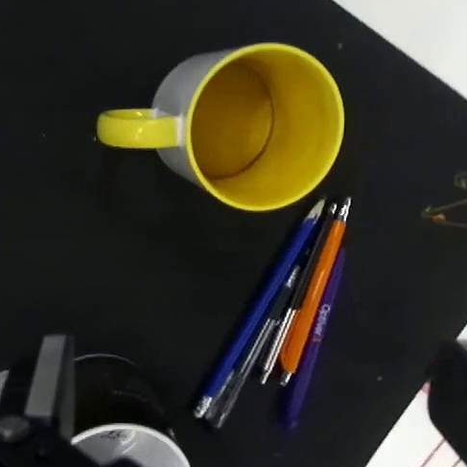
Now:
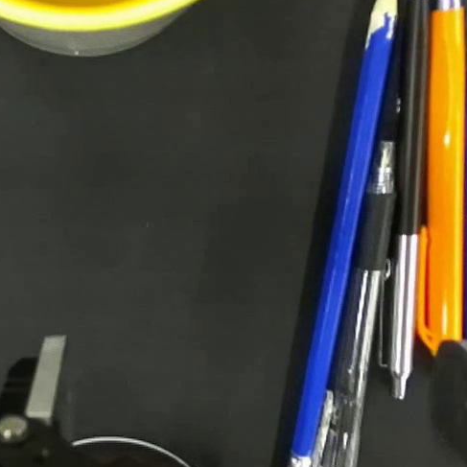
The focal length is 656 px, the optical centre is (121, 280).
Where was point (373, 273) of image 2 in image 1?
[271, 321]
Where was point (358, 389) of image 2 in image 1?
[245, 373]
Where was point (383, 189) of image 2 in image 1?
[288, 285]
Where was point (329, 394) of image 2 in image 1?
[232, 371]
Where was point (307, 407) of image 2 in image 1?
[219, 373]
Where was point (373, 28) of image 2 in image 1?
[308, 217]
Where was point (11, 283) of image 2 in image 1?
[109, 266]
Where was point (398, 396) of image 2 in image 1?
[262, 382]
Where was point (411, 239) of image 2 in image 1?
[293, 311]
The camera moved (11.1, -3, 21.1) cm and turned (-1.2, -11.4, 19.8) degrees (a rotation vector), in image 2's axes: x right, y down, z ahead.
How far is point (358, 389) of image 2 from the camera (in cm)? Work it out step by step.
Same point in image 1: (245, 373)
Lens distortion: small
With the camera's turn undone = (245, 373) rotated by (1.2, 11.4, -19.8) degrees = (408, 291)
Parallax in y = 291 - 389 = -98 px
Pixels from centre = 291 - 280 = 11 px
Depth = (focal length · move down - pixels from centre · move ahead) / parallax = (656 · (-3) - 11 · 21.1) / (-98) = (-1968 - 232.1) / (-98) = -2200.1 / (-98) = 22.4 cm
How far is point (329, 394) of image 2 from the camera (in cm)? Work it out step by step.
Same point in image 1: (232, 371)
Lens distortion: small
With the camera's turn undone = (232, 371) rotated by (1.2, 11.4, -19.8) degrees = (394, 294)
Parallax in y = 294 - 394 = -100 px
Pixels from centre = 294 - 280 = 14 px
Depth = (focal length · move down - pixels from centre · move ahead) / parallax = (656 · (-3) - 14 · 21.1) / (-100) = (-1968 - 295.4) / (-100) = -2263.4 / (-100) = 22.6 cm
